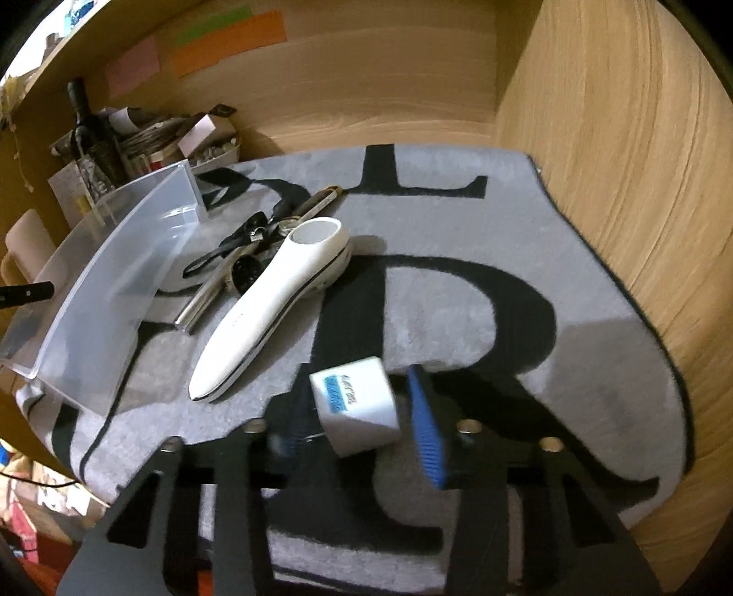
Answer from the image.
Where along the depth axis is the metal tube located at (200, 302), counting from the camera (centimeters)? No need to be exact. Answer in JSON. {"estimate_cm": 18}
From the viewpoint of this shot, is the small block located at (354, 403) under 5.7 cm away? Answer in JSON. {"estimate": false}
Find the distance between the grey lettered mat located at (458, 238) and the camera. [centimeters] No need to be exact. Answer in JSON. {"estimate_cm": 22}
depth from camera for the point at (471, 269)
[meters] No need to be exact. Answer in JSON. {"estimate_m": 0.19}
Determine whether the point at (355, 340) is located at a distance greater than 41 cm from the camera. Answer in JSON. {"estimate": false}
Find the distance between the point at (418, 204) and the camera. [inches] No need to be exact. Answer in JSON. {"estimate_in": 10}
